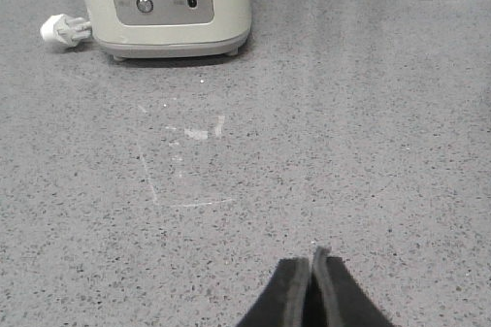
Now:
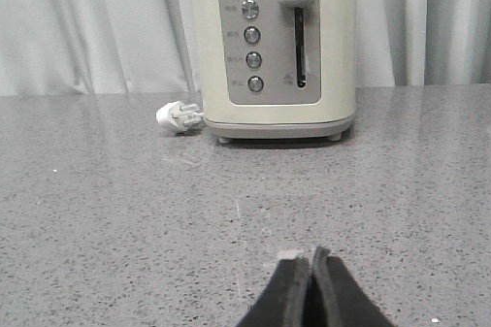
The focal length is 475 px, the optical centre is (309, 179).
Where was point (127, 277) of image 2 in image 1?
[47, 224]
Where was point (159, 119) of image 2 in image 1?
[44, 35]
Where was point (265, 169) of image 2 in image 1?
[165, 94]
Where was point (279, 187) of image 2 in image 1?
[181, 116]
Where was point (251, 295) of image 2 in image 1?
[164, 233]
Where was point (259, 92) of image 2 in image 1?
[149, 13]
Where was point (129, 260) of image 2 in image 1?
[46, 206]
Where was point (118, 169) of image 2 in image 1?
[11, 99]
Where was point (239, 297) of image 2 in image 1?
[153, 236]
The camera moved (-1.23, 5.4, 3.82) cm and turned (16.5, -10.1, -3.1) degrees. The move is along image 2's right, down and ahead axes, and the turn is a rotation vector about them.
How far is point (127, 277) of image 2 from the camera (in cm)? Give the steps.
In image 1: (47, 224)
Lens distortion: small
Corrected for the turn = (47, 224) rotated by (-16.5, 10.1, 3.1) degrees = (129, 348)
Shift in y = 348 - 277 = 71 px
Pixels from centre = 348 - 179 = 169 px
Depth = (focal length · move down - pixels from centre · move ahead) / shift = (475 · 5.4 - 169 · 3.82) / 71 = (2565 - 645.58) / 71 = 1919.42 / 71 = 27.0 cm
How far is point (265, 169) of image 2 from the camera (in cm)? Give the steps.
In image 1: (165, 94)
Lens distortion: small
Corrected for the turn = (165, 94) rotated by (-16.5, 10.1, 3.1) degrees = (255, 228)
Shift in y = 228 - 169 = 59 px
Pixels from centre = 228 - 179 = 49 px
Depth = (focal length · move down - pixels from centre · move ahead) / shift = (475 · 5.4 - 49 · 3.82) / 59 = (2565 - 187.18) / 59 = 2377.82 / 59 = 40.3 cm
